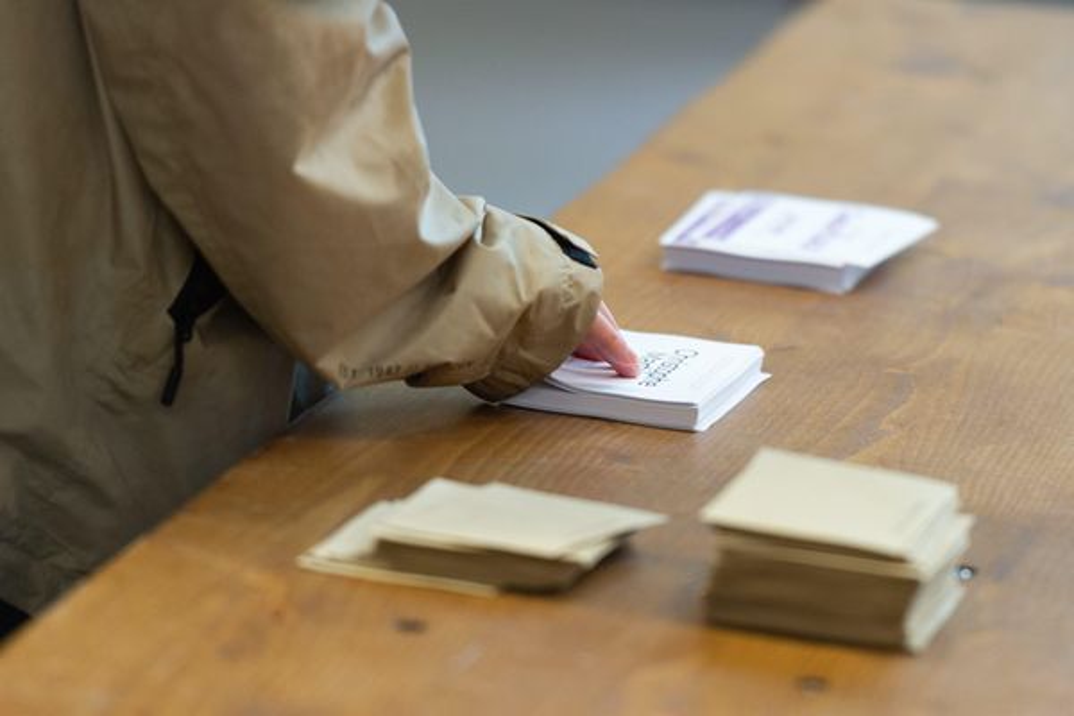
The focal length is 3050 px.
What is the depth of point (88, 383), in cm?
158.5
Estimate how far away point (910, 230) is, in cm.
196.7
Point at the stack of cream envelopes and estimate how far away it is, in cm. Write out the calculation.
Pixel: (478, 539)
Opposite edges: (299, 557), (664, 518)
Size in the image = sqrt((664 - 299)^2 + (557 - 518)^2) = 367 px
Physical size ≈ 17.0 cm
Distance from the camera = focal length * physical size / size in the image = 3050 * 17.0 / 367 = 141.3 cm
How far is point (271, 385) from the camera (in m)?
1.633
